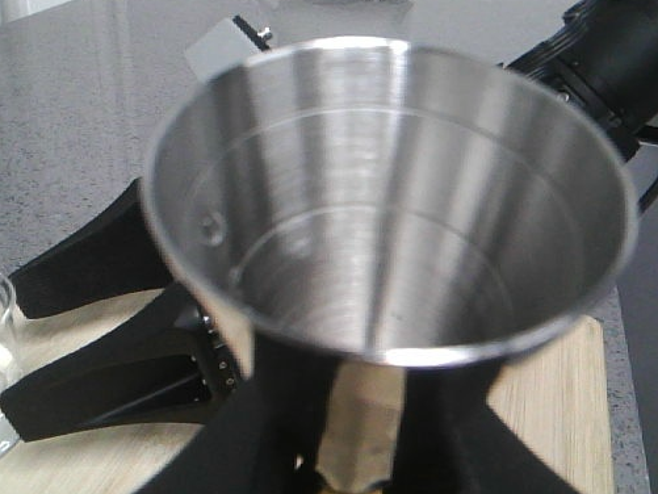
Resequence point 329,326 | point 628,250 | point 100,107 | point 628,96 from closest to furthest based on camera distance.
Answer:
1. point 628,250
2. point 329,326
3. point 628,96
4. point 100,107

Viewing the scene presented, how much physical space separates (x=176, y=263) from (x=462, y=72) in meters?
0.05

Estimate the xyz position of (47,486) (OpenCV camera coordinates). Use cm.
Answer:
(-10.0, 8.4, 24.4)

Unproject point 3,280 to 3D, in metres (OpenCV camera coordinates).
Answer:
(-0.123, 0.012, 0.255)

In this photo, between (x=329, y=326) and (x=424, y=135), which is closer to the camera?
(x=424, y=135)

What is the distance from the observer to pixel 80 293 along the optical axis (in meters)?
0.29

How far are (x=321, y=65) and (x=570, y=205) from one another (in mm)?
41

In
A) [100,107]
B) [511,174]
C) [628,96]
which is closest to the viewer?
[511,174]

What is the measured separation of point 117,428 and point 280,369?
8.82 inches

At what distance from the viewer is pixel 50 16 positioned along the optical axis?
74.1 centimetres

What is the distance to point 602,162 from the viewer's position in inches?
3.13

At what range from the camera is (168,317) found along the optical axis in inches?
8.56

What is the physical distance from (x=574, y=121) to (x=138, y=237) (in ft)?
0.76

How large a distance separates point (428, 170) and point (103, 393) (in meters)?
0.17

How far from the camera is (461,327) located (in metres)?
0.11

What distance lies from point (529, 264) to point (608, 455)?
229mm

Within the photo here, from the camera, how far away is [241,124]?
9.3cm

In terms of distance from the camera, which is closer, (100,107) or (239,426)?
(239,426)

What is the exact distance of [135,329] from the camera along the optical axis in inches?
8.73

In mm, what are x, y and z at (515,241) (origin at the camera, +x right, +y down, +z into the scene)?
(29, -1, 100)

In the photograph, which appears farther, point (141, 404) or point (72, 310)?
point (72, 310)

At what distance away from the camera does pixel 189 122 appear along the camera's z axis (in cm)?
8.3

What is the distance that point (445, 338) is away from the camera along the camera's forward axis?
11.6cm
